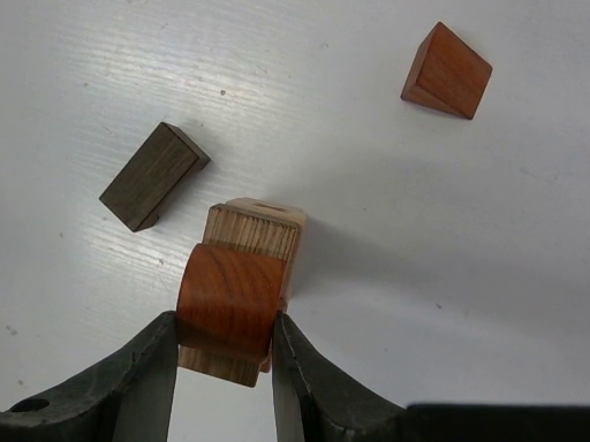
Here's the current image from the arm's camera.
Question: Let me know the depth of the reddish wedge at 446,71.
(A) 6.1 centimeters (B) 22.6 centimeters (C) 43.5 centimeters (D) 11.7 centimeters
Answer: B

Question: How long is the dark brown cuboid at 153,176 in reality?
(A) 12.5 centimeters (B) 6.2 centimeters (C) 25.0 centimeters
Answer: B

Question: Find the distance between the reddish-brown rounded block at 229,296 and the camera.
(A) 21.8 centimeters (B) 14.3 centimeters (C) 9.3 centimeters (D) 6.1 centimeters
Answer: B

